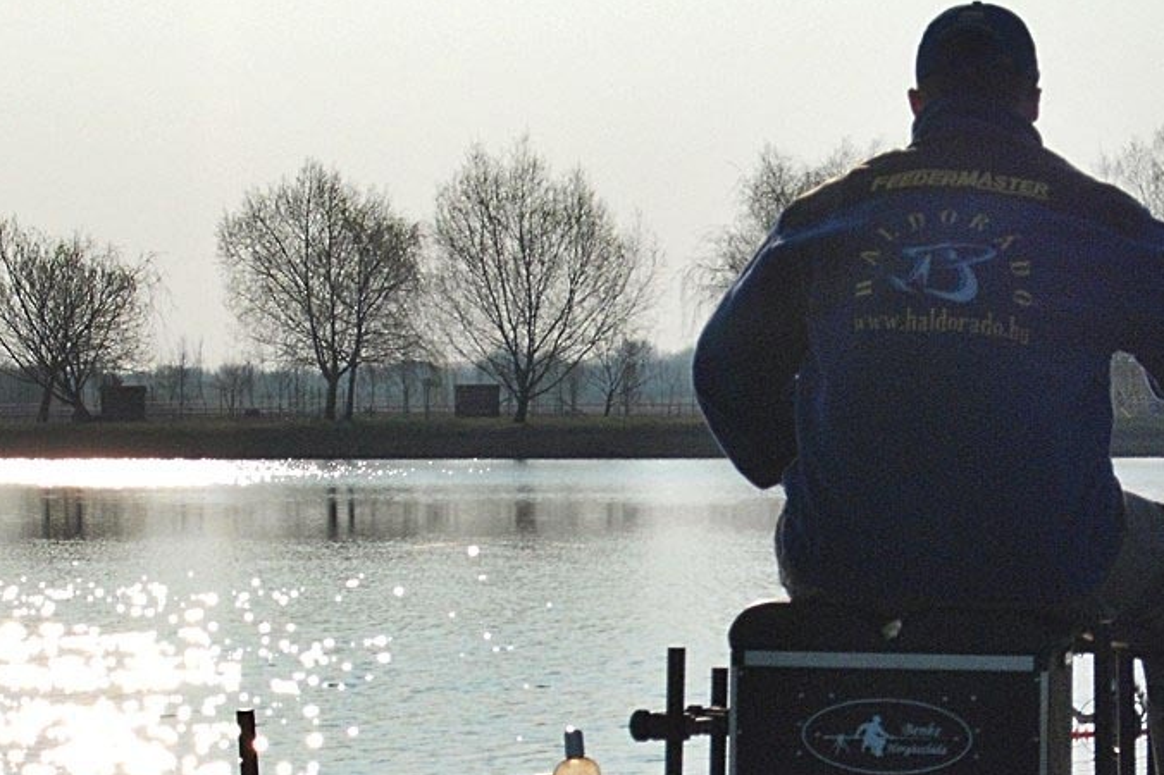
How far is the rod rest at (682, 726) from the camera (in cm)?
466.0
